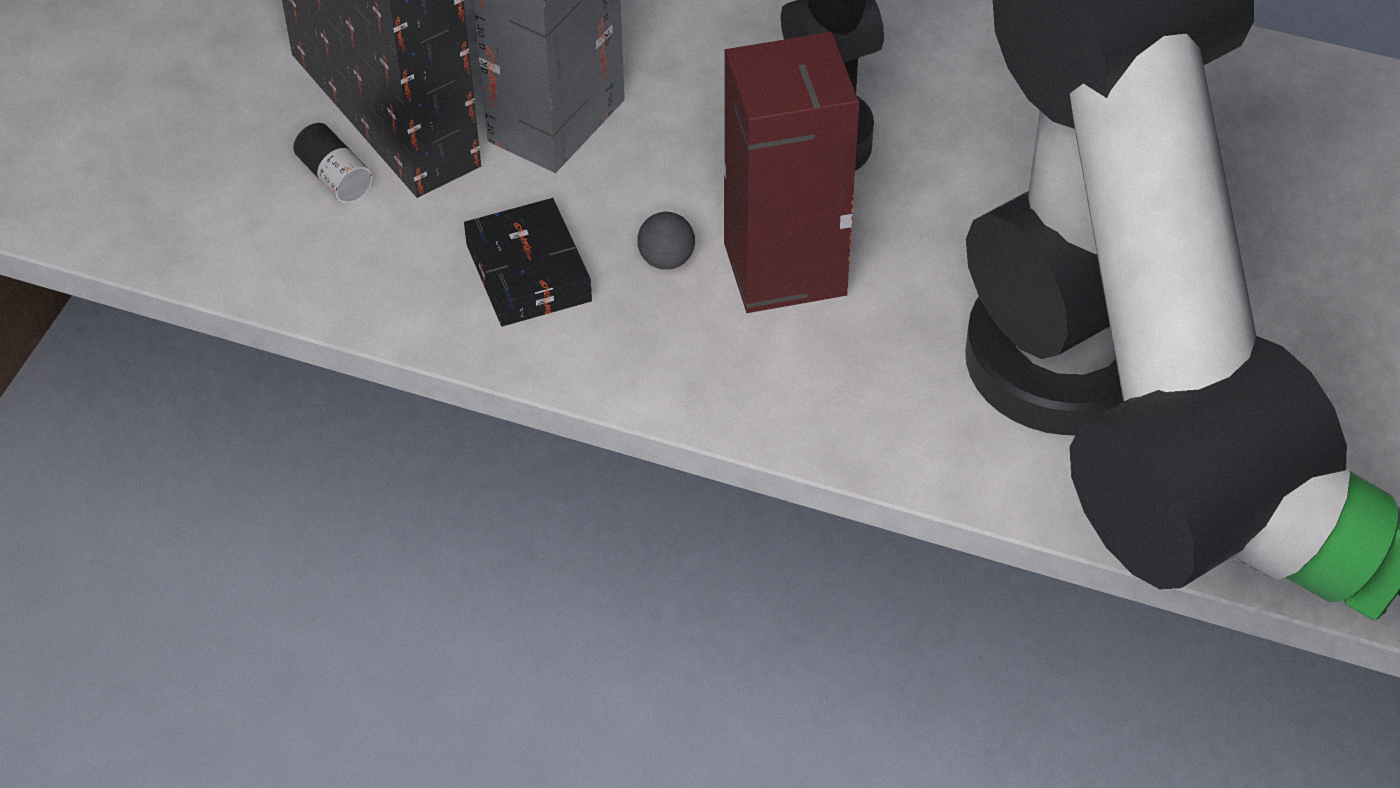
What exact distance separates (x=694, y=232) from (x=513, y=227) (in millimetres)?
138

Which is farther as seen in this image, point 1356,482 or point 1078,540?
point 1078,540

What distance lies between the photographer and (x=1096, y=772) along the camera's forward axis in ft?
7.682

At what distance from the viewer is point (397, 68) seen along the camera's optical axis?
176.5 cm

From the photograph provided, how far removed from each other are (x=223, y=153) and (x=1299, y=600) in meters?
0.876

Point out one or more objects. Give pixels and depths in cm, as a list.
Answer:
- battery (332, 162): 184.8 cm

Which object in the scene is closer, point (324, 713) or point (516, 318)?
point (516, 318)

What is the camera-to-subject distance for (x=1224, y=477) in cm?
136.8

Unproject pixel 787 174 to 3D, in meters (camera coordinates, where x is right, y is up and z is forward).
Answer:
(0.060, 0.151, 1.687)

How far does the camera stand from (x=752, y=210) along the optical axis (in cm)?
170.7

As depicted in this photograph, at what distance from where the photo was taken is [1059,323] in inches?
63.85

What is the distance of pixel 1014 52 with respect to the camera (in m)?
1.517

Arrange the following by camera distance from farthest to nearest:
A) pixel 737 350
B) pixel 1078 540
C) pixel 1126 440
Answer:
1. pixel 737 350
2. pixel 1078 540
3. pixel 1126 440

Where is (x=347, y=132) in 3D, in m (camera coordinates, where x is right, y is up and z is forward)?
(-0.275, 0.204, 1.913)

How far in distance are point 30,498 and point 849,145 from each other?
121.9cm

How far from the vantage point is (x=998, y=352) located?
67.77 inches

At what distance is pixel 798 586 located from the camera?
247.9cm

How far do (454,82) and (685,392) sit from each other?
0.292m
